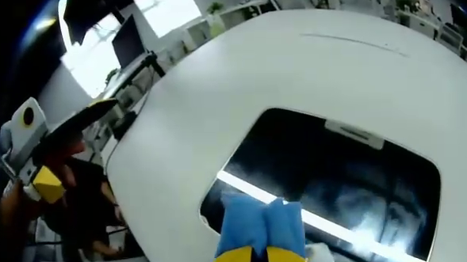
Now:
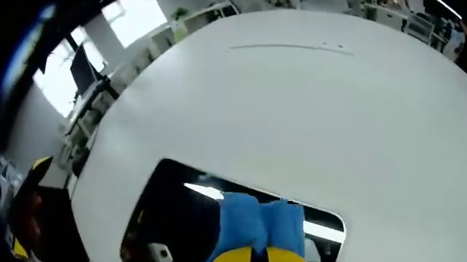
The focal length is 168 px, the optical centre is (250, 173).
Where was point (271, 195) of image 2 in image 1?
[392, 143]
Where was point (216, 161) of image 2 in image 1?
[337, 114]
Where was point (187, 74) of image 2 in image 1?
[265, 49]
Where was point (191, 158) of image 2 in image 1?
[308, 110]
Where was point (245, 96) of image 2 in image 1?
[341, 72]
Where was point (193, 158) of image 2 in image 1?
[311, 110]
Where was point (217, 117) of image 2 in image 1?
[322, 83]
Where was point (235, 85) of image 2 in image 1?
[326, 62]
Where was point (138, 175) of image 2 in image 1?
[232, 123]
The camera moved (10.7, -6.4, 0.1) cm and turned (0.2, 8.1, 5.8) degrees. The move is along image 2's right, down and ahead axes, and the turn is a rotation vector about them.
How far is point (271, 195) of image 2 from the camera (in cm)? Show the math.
Same point in image 1: (392, 143)
Lens distortion: too large to triangulate
Depth by eye ≈ 14.6 cm
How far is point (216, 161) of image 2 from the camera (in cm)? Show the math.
Same point in image 1: (337, 114)
Lens distortion: too large to triangulate
Depth by eye ≈ 18.2 cm
